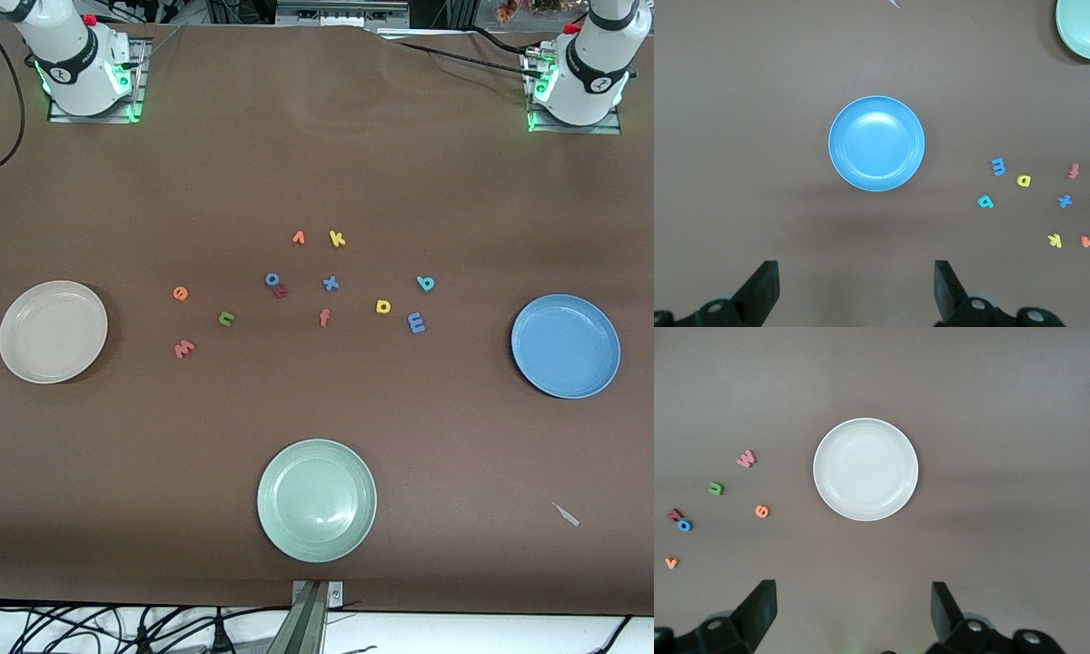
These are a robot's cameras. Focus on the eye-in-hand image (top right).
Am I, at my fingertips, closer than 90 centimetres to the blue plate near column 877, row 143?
Yes
